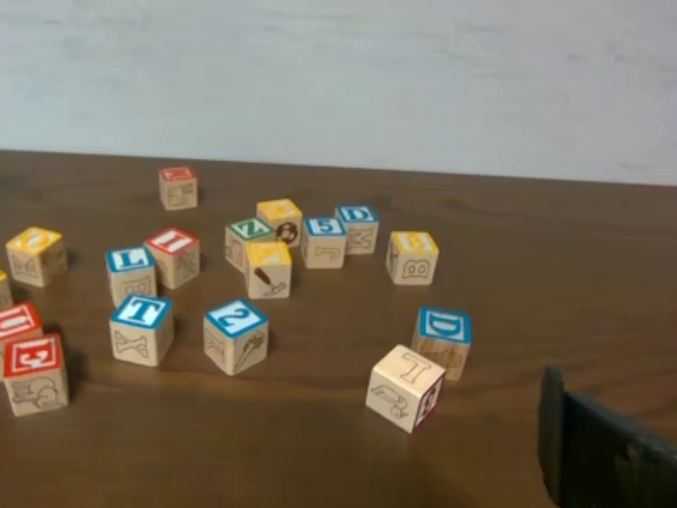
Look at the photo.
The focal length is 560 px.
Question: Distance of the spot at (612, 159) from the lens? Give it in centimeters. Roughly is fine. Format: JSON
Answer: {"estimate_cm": 65}

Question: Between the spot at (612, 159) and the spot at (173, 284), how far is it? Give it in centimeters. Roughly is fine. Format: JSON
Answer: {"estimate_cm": 50}

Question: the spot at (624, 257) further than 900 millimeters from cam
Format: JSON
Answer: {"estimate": false}

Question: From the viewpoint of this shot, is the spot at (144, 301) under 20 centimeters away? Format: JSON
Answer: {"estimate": false}

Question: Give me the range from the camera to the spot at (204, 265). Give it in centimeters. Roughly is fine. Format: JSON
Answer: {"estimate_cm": 43}

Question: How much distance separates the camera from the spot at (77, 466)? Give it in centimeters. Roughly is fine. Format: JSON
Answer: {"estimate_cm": 26}

